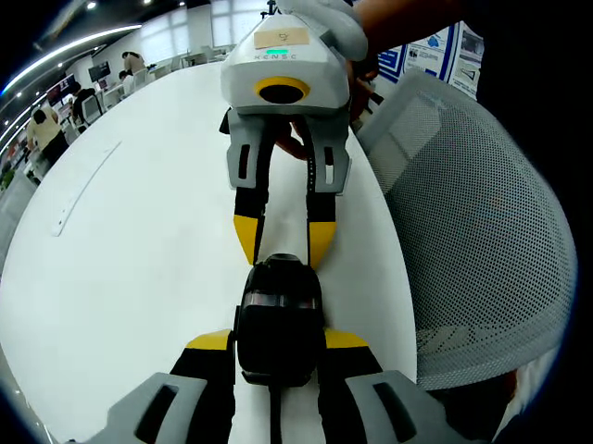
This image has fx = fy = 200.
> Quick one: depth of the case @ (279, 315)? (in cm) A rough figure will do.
approx. 9cm
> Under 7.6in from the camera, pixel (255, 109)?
yep
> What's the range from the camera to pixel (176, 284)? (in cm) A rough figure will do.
approx. 18cm
